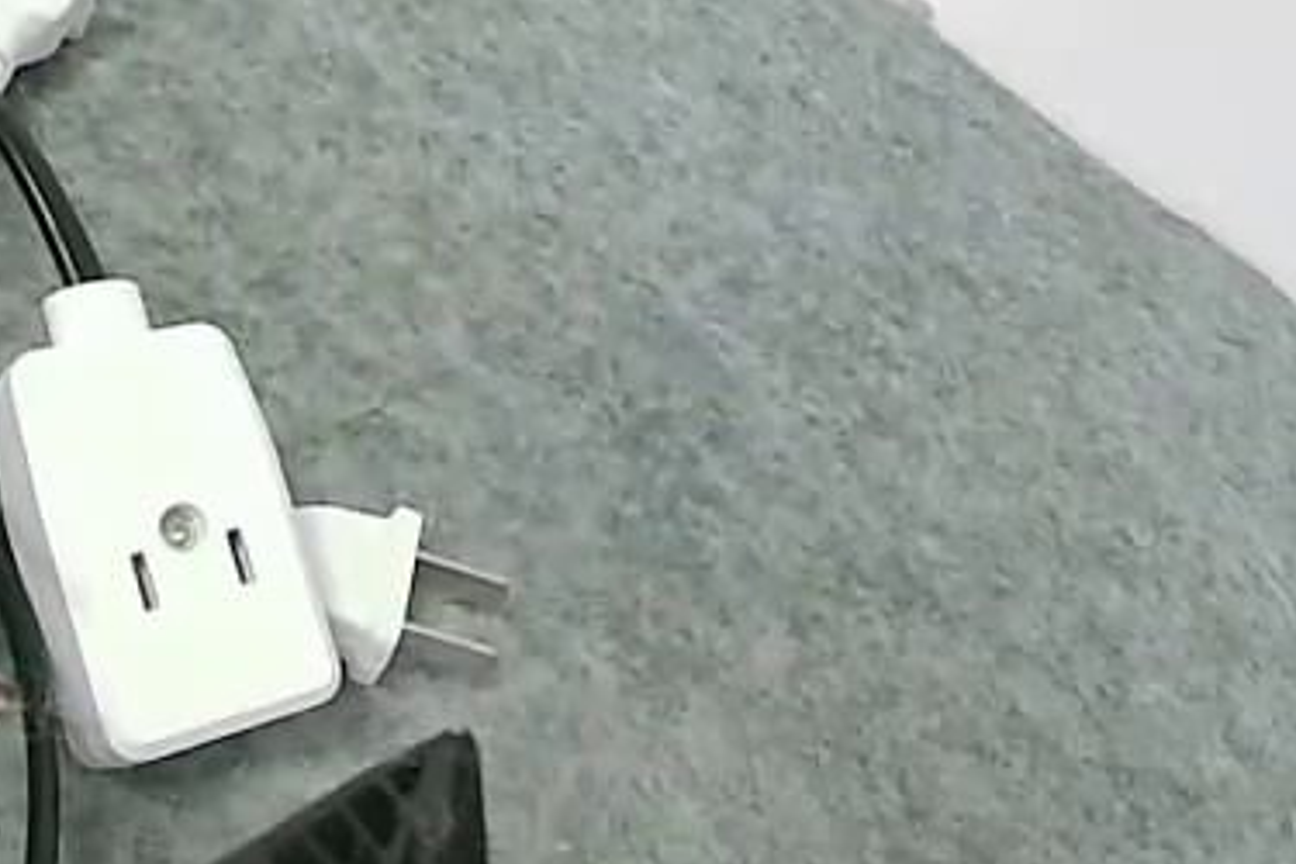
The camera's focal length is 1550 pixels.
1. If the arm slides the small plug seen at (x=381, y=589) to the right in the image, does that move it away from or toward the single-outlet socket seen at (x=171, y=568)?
away from
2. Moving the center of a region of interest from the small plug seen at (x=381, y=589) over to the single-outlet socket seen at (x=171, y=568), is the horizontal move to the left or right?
left
